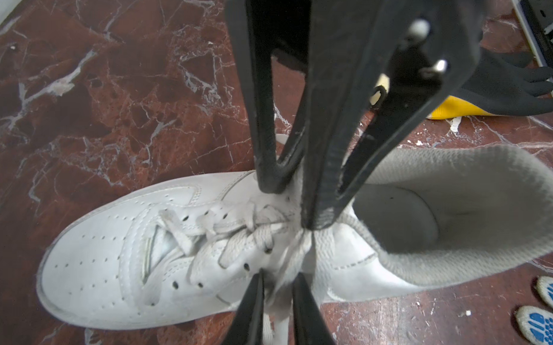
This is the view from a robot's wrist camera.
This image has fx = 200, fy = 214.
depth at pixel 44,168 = 18.9 cm
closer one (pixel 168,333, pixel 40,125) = pixel 168,333
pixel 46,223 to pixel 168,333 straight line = 13.7 cm
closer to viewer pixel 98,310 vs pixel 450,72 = pixel 450,72
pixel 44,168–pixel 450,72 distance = 30.0 cm
